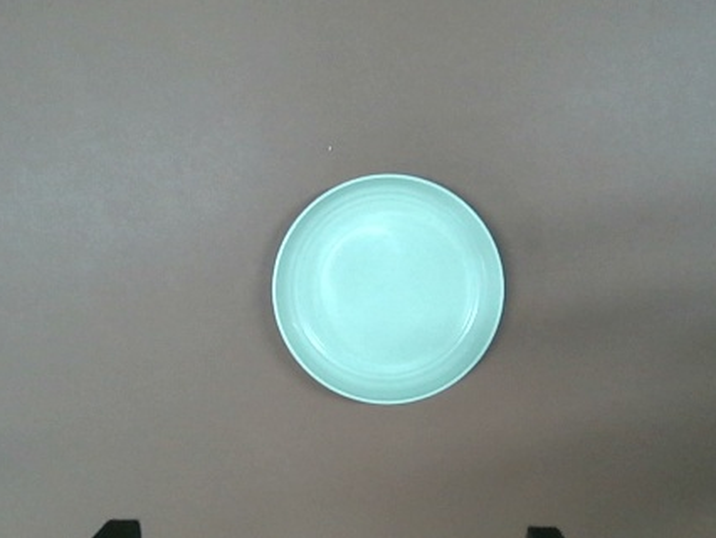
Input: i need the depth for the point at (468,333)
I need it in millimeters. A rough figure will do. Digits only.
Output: 544
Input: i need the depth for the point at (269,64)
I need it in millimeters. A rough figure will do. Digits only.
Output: 539
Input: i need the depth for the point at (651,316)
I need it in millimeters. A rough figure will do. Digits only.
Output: 542
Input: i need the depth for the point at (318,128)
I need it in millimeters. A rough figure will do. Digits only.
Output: 543
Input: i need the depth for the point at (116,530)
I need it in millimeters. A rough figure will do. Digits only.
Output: 132
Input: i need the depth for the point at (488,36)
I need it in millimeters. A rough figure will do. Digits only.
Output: 529
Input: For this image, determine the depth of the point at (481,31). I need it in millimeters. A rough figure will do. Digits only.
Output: 529
